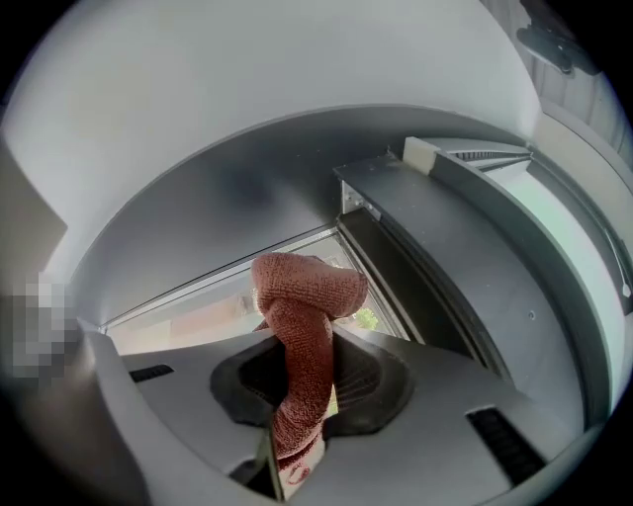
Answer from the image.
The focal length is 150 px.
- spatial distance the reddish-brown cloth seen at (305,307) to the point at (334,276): 1.0 in.
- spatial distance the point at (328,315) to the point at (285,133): 4.8 in.
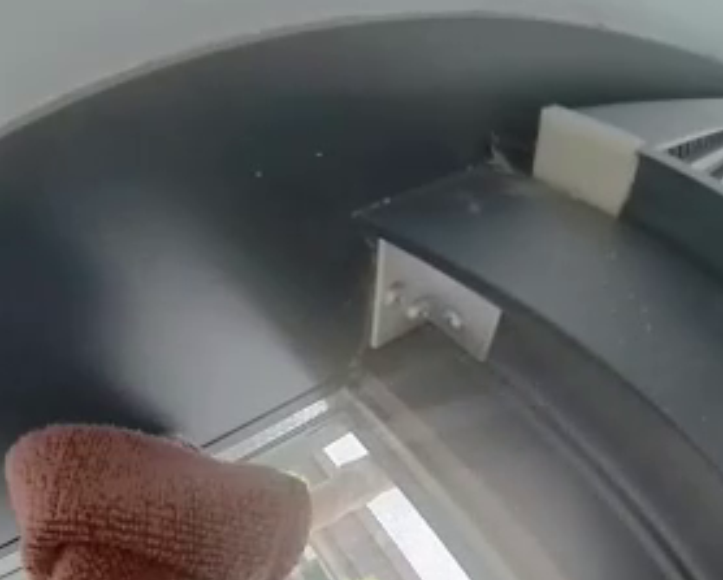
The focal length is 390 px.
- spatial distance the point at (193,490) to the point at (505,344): 4.3 in.
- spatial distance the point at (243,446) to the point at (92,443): 3.0 in.
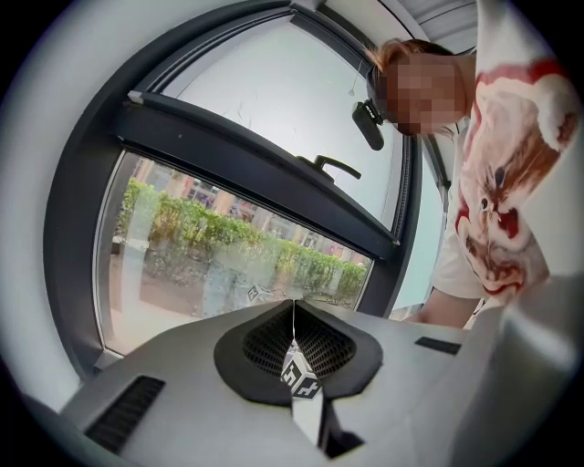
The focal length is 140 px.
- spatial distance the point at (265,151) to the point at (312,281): 14.7 in.
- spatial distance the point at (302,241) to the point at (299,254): 1.5 in.
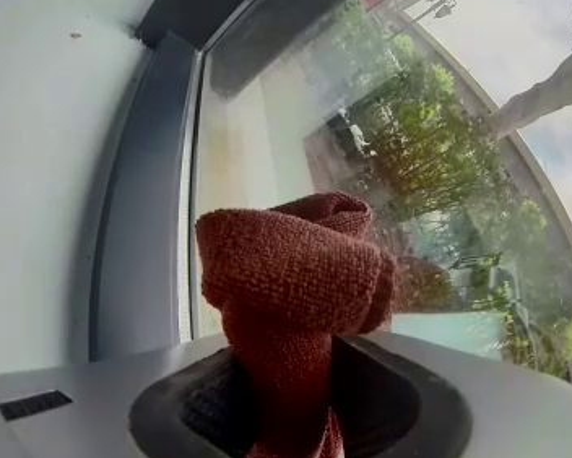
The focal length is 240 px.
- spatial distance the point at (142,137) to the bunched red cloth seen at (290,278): 10.1 in.
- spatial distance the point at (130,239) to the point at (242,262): 6.9 in.
